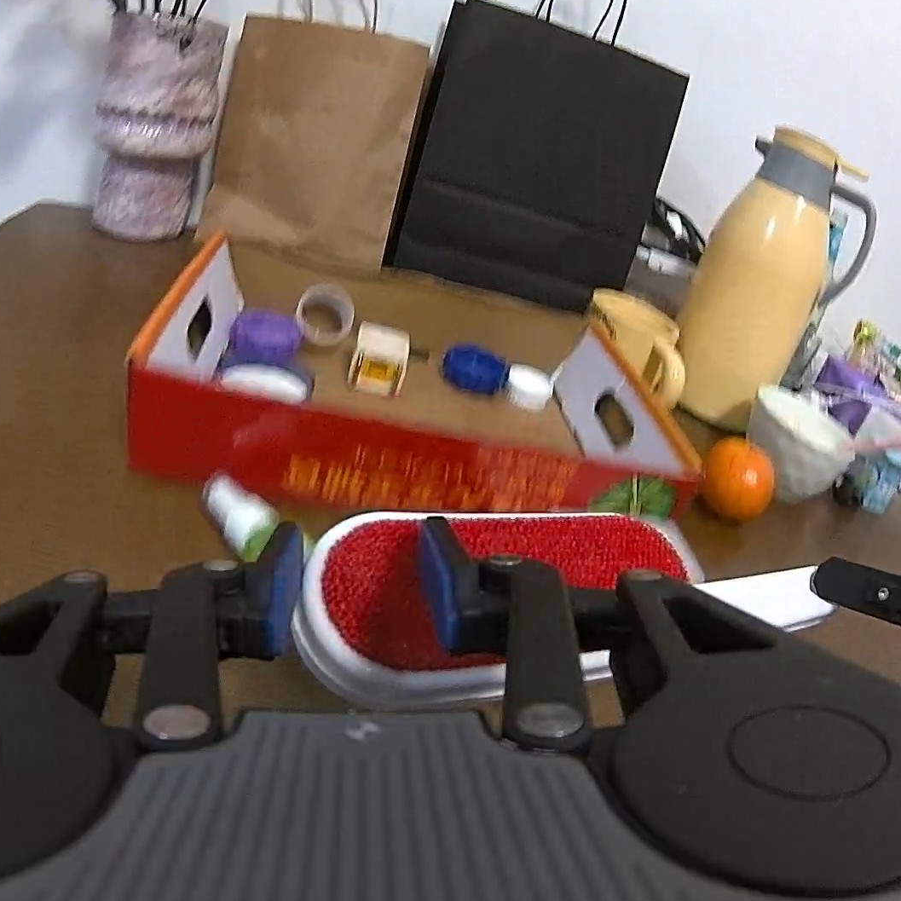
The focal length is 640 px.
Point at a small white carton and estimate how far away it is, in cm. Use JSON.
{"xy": [379, 362], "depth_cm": 46.7}
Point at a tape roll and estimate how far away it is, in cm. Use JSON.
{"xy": [326, 315], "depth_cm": 52.3}
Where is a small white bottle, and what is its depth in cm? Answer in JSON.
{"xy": [241, 515], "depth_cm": 29.5}
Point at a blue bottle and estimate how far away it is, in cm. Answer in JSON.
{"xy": [476, 367], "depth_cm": 51.9}
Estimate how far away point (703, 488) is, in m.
0.44
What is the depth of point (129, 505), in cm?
31.3
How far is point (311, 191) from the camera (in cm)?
65.4
